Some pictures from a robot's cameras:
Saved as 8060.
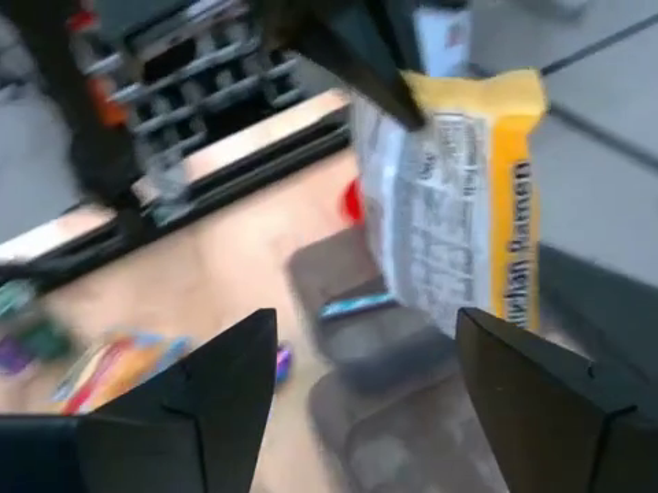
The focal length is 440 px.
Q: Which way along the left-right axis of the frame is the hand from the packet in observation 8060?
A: left
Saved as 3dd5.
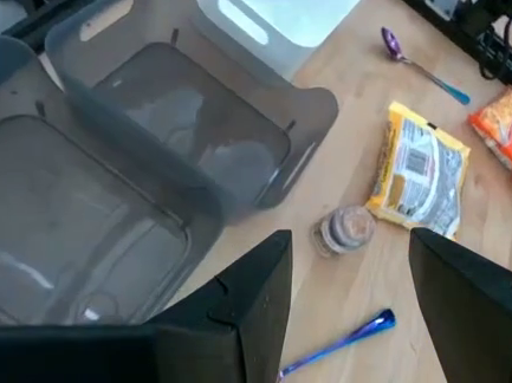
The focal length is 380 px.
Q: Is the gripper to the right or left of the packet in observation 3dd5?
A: left
